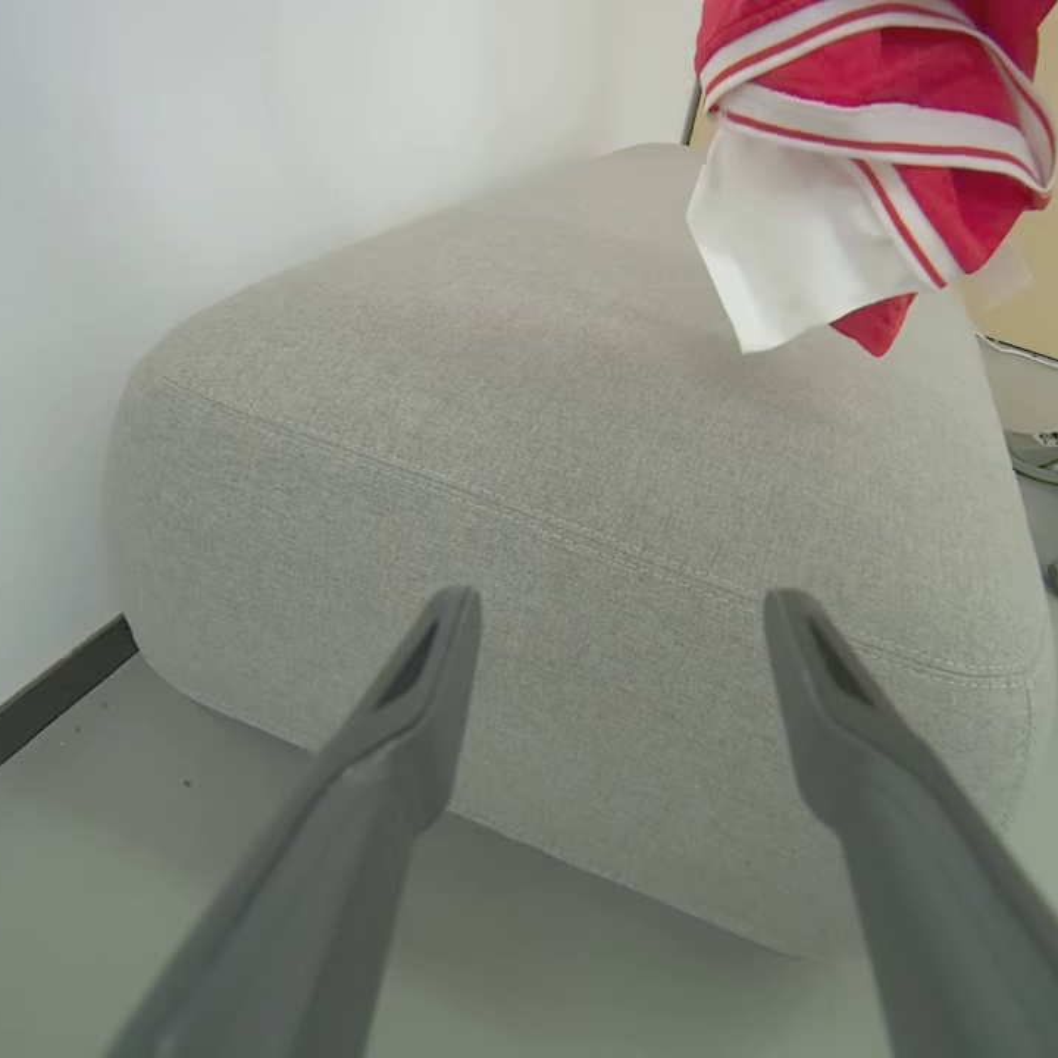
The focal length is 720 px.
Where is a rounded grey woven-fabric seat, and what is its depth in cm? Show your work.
Position in the image: (578, 443)
Edge pixels: (192, 317), (1056, 689)
Span in pixels = √((1056 − 192)² + (689 − 317)²) = 941 px
Physical span ≈ 49.9 cm
Distance = focal length × physical span / span in pixels = 720 × 49.9 / 941 = 38.2 cm
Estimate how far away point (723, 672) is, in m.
0.331
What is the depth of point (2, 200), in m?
0.381
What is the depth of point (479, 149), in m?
0.833
